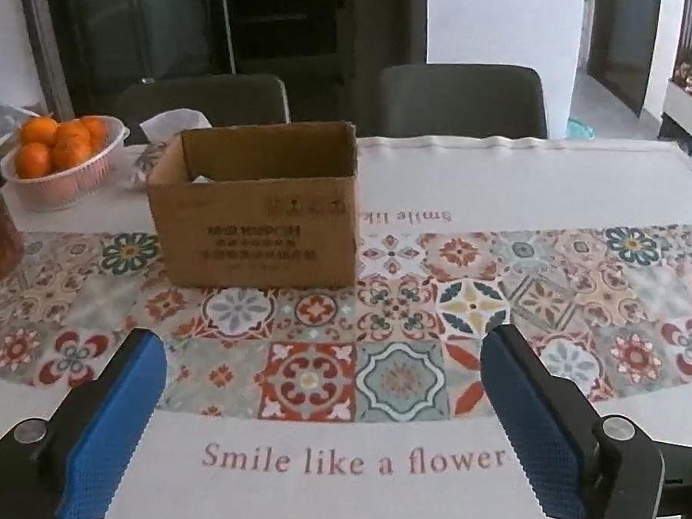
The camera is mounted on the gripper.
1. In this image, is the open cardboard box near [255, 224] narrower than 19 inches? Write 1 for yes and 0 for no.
1
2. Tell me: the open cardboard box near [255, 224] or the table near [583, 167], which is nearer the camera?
the open cardboard box
